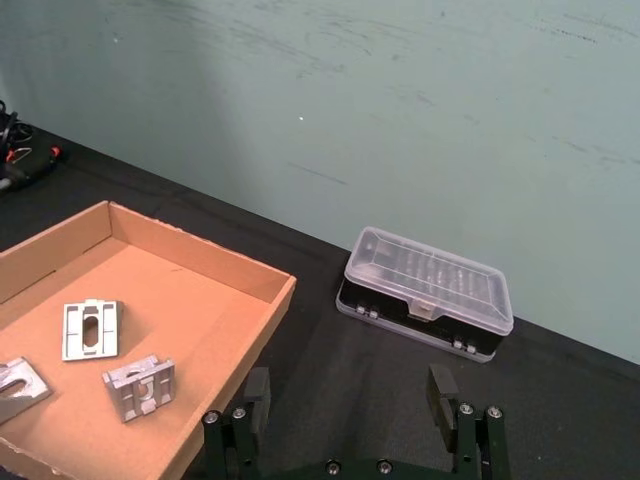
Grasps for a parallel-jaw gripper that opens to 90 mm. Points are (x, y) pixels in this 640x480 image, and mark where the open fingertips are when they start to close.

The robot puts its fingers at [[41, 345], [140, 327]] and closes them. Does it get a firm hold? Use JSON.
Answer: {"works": true}

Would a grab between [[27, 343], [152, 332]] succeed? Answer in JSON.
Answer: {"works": true}

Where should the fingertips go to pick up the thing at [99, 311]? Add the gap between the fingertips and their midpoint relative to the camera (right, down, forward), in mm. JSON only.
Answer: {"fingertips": [[47, 340], [136, 333]], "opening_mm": 58, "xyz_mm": [-166, 71, 287]}

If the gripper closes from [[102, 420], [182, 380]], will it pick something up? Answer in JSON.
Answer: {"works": true}

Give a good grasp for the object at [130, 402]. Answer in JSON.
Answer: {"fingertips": [[86, 396], [189, 376]]}

